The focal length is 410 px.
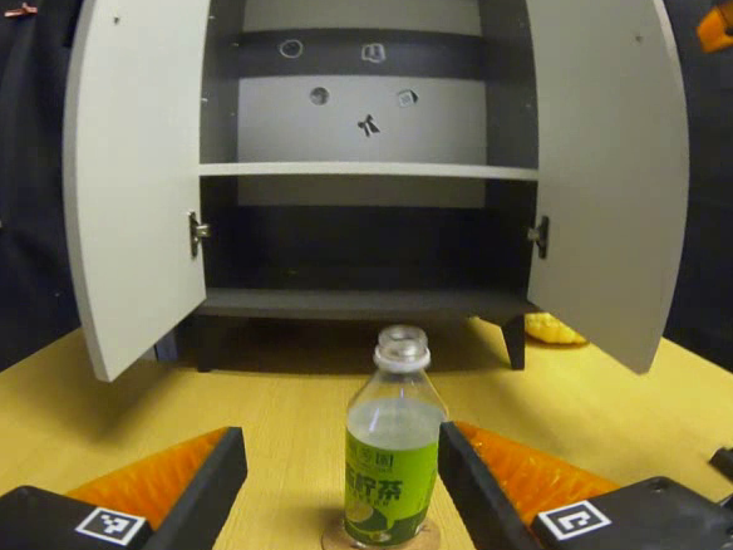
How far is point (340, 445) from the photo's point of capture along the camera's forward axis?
420 millimetres

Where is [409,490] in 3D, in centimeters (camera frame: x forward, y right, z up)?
(22.2, 3.0, -15.6)

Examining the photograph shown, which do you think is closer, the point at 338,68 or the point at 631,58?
the point at 631,58

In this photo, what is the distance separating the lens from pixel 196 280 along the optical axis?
49.3 cm

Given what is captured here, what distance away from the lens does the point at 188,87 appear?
0.414m

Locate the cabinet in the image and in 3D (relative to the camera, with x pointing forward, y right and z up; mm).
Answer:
[364,112], at (702, 0, 348)

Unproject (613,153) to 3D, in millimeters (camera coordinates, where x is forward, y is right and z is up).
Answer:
(336, 254, 132)

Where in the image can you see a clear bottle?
(390, 456)

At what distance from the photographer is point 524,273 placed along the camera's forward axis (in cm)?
56.4

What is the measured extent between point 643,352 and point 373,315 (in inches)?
12.78

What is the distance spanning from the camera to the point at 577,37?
33.9 centimetres

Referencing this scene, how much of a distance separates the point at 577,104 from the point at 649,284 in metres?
0.244

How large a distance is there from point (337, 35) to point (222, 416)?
77.1cm

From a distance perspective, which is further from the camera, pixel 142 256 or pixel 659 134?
pixel 142 256

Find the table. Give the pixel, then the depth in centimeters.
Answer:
(38,413), 36.9 centimeters

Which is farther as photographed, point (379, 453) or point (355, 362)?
point (355, 362)

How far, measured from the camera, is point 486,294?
1.877 feet

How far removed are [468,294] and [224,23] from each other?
25.46 inches

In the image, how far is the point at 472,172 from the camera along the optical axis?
1.581ft

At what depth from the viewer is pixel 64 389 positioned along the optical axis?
441mm
